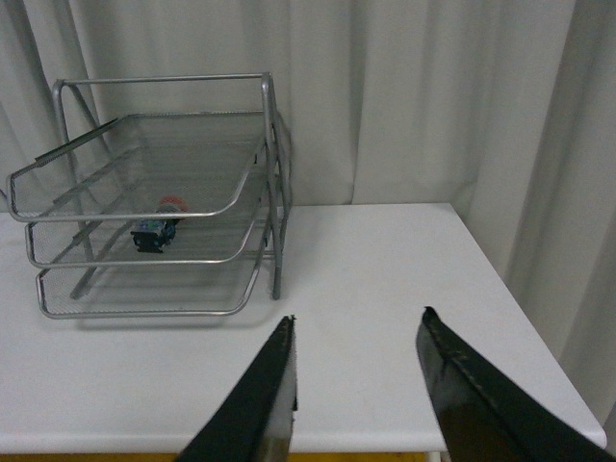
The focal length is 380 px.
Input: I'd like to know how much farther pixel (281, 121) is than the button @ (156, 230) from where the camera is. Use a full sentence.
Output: The depth of pixel (281, 121) exceeds that of the button @ (156, 230) by 8.6 inches.
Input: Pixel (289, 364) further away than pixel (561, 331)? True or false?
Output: false
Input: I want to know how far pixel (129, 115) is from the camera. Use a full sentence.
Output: Pixel (129, 115) has a depth from the camera of 25.4 inches.
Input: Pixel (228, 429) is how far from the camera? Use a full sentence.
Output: Pixel (228, 429) appears at a camera distance of 2.4 inches.
